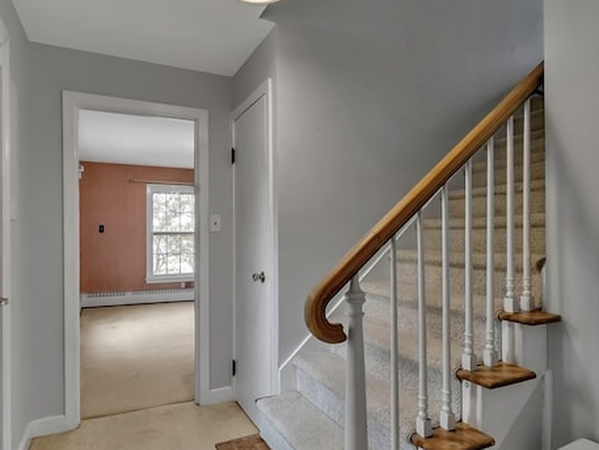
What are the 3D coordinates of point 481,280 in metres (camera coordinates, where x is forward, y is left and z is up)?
(1.82, -0.86, -0.27)

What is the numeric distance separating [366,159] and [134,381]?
2.46 metres

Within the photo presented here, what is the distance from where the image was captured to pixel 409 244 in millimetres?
2628

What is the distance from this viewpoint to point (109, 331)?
4374mm

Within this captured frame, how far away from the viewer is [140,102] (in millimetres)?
2425

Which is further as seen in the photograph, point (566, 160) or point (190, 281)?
point (190, 281)

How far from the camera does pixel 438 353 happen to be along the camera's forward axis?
1.56 metres

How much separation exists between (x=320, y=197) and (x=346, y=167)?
27cm

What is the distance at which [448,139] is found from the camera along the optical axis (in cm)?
272

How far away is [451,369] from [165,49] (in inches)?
92.3

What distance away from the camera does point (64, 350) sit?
214cm

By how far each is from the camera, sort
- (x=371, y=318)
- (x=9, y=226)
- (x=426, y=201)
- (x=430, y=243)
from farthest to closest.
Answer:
(x=430, y=243), (x=371, y=318), (x=9, y=226), (x=426, y=201)

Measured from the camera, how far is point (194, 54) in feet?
7.88

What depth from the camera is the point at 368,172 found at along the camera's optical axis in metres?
2.40

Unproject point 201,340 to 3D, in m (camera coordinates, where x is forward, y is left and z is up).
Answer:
(2.51, 0.69, -0.80)

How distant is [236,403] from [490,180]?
214cm

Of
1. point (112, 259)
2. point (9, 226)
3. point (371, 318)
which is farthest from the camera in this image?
point (112, 259)

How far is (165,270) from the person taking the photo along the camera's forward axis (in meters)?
6.40

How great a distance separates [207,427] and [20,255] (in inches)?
57.6

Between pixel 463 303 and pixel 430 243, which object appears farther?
pixel 430 243

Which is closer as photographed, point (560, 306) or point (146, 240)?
point (560, 306)

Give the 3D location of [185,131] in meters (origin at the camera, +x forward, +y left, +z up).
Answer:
(4.24, 1.32, 1.06)

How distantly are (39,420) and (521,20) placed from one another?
13.9ft
